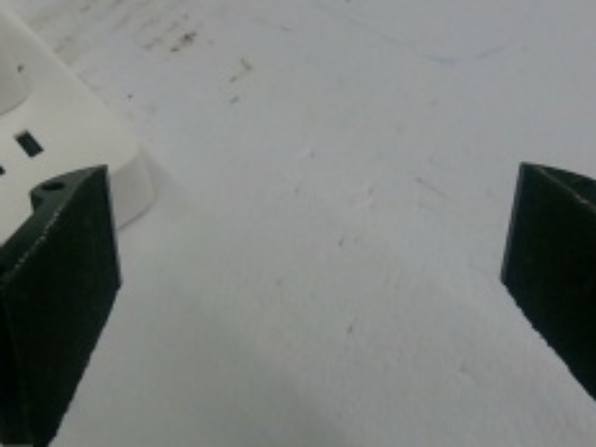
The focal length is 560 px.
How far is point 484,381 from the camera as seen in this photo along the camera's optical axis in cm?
17.9

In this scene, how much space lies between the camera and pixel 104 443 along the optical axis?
160 mm

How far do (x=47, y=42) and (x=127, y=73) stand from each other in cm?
4.4

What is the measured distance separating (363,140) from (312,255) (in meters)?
0.06

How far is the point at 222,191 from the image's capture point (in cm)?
21.1

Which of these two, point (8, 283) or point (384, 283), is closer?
point (8, 283)

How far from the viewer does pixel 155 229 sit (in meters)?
0.20

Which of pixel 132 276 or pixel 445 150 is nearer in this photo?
pixel 132 276

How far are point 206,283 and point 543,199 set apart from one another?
12.0 cm

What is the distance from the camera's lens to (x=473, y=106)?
244mm

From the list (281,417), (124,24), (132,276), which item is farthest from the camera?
(124,24)

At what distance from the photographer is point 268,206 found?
8.25 inches

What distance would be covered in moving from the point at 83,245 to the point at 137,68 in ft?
0.56

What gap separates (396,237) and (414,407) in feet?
0.20

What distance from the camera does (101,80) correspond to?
239mm

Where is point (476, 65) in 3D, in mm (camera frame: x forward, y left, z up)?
(258, -80, 71)

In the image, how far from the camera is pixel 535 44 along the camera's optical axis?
0.881ft

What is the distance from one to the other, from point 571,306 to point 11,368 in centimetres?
8.5

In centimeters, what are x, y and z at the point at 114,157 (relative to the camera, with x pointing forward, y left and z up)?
(17.9, 6.0, 2.1)

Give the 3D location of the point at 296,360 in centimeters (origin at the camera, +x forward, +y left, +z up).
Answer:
(17.8, 0.1, -4.4)

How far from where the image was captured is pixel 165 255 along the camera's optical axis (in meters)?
0.20

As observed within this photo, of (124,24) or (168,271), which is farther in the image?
(124,24)

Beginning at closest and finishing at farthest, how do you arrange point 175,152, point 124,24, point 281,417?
point 281,417, point 175,152, point 124,24
